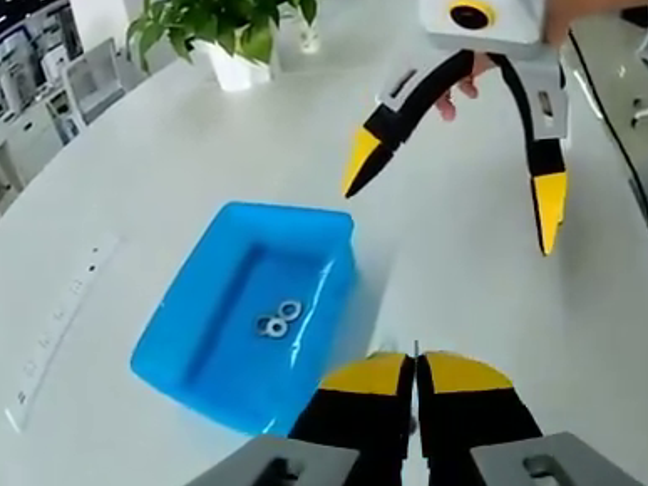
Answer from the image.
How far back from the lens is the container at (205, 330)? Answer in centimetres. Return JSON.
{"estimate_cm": 27.5}
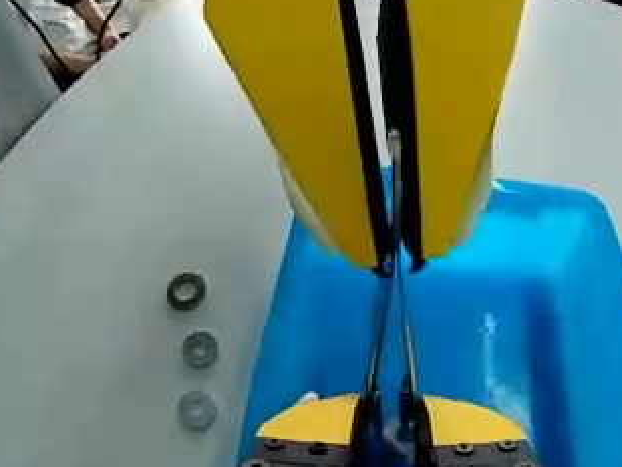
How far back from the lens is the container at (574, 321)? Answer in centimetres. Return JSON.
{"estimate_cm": 14.5}
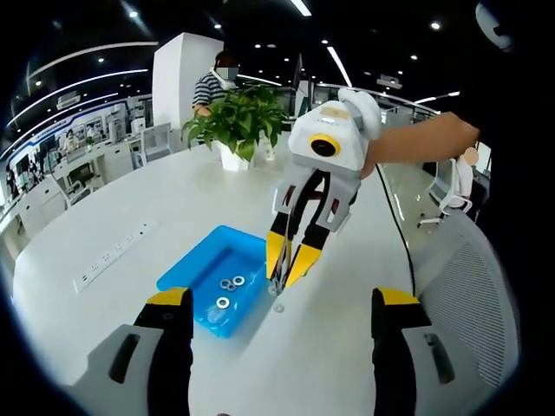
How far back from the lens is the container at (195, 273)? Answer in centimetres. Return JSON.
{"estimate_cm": 26.8}
